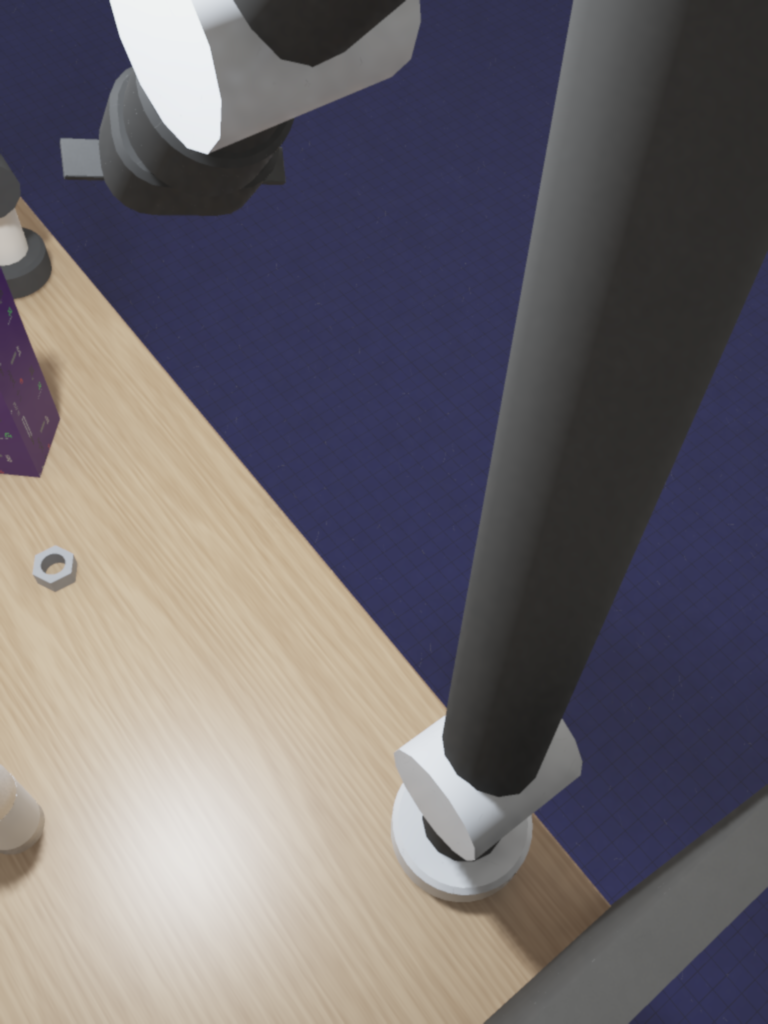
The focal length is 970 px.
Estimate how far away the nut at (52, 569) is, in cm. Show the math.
True size ~ 3.6 cm
Opposite edges: (35, 578), (74, 559)
Apparent size = sqrt((74 - 35)**2 + (578 - 559)**2) = 43 px
Depth = focal length * true size / apparent size = 970 * 3.6 / 43 = 81.2 cm
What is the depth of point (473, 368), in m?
2.200
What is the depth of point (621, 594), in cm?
190.5
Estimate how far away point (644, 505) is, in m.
0.321
